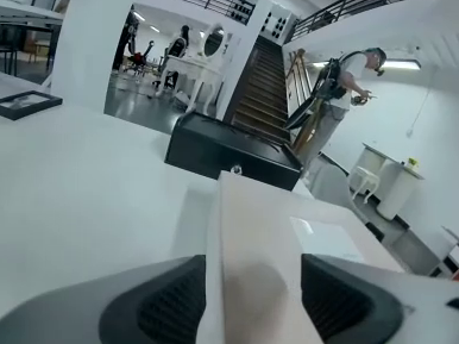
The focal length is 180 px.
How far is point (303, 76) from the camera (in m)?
3.871
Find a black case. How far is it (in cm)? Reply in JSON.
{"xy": [205, 145], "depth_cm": 29.5}
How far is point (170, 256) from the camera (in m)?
0.165
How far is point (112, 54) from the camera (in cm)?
73.9
